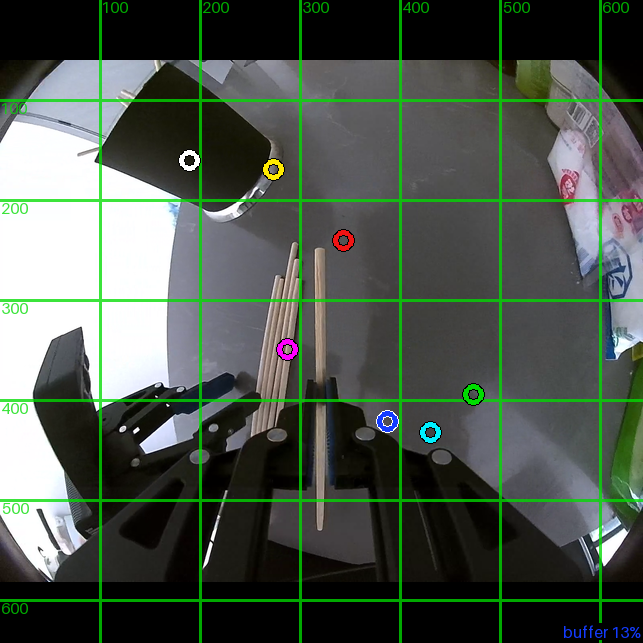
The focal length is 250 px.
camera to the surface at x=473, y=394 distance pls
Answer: It's roughly 13 cm from the lens.
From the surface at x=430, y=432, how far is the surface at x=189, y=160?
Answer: Roughly 27 cm.
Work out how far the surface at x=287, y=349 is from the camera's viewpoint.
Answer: Somewhere near 19 cm.
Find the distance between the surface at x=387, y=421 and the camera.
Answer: Close to 15 cm.
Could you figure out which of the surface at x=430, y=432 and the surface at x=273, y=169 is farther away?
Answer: The more distant is the surface at x=273, y=169.
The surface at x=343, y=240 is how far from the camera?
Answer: Estimated at 18 cm.
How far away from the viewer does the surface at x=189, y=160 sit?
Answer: About 15 cm.
